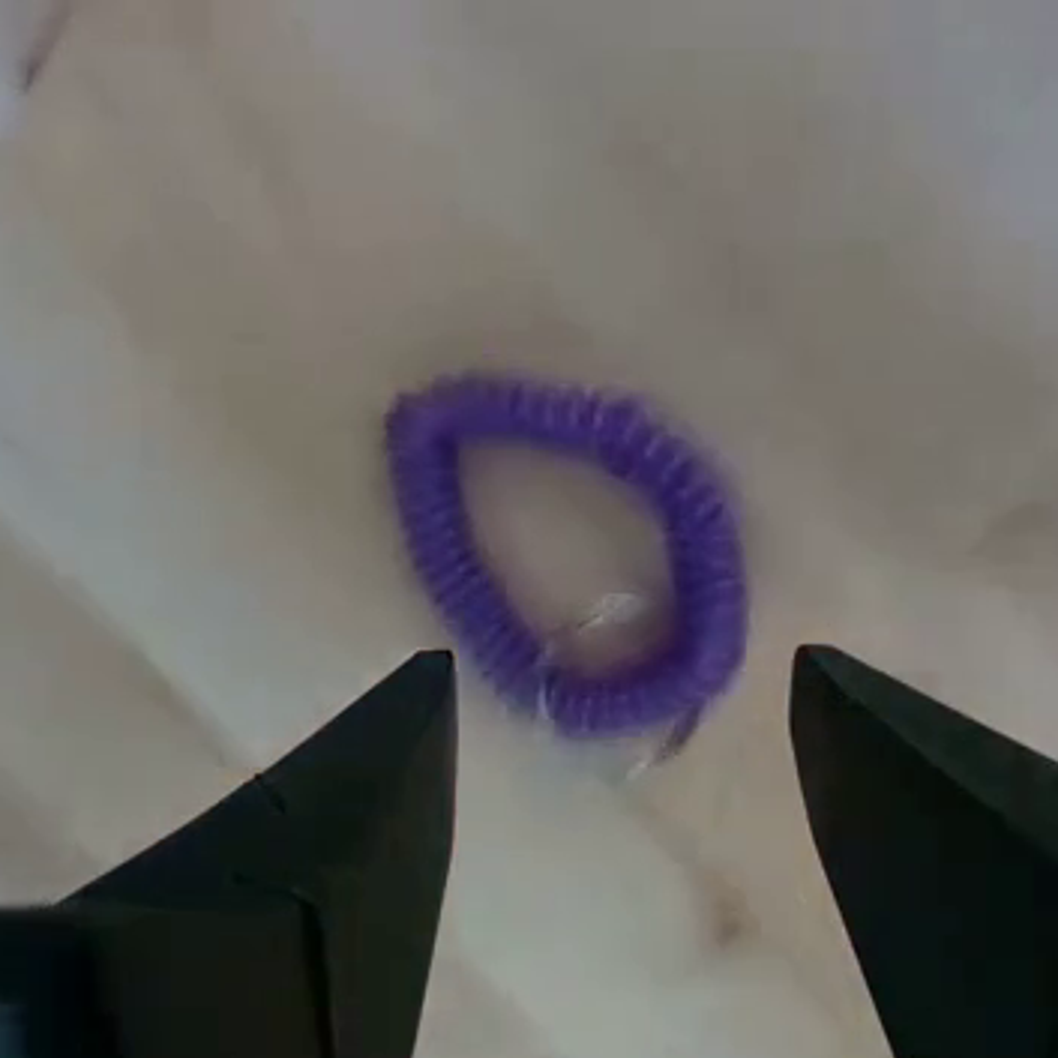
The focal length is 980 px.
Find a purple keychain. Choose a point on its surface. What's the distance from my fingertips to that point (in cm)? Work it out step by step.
Where the fingertips would meet: pixel (644, 703), depth ≈ 10.9 cm
Purple keychain: pixel (597, 430), depth ≈ 12.3 cm
Ahead = object depth − fingertip depth = 12.3 − 10.9 = 1.4 cm
Right of the fingertips ≈ -0.4 cm
Down from the fingertips ≈ -3.2 cm
Distance = √(ahead² + right² + down²) = √(1.4² + (-0.4)² + (-3.2)²) = 3.5 cm
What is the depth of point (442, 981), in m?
0.17
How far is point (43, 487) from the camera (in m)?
0.15
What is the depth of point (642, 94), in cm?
10.9
